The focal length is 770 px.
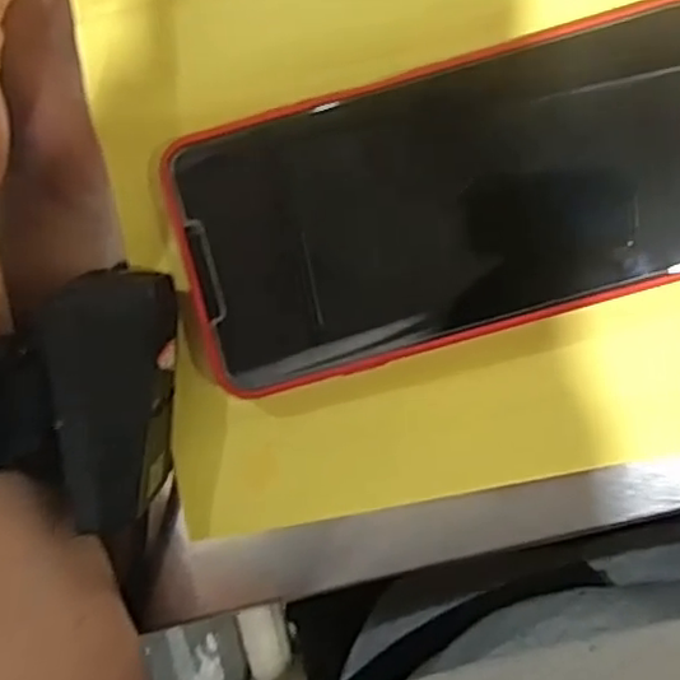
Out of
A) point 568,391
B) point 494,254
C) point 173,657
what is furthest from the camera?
point 173,657

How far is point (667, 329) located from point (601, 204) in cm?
16.6

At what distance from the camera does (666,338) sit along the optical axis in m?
0.238

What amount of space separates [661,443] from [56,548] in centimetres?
18.2

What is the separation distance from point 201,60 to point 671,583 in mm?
246

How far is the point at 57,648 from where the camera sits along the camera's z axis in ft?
0.809

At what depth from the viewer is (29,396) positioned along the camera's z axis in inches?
9.16

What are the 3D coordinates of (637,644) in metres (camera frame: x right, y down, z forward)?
(0.082, 0.081, 0.216)

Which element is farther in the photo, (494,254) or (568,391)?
(494,254)

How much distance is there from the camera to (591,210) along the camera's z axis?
389 mm

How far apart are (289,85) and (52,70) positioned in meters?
0.077

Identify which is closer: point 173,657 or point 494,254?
point 494,254

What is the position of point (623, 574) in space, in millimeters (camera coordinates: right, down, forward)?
(109, 87, 296)

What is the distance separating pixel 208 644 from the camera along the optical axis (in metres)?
1.007

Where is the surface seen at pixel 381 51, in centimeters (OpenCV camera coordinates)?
(1.3, -9.2, 23.4)

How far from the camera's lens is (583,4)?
215mm

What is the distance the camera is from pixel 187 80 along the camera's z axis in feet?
0.772

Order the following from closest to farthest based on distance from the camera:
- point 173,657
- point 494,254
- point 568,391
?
1. point 568,391
2. point 494,254
3. point 173,657

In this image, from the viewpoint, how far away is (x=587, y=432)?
246 mm

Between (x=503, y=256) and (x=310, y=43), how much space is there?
21.6 centimetres

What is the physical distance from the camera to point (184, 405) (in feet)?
0.863
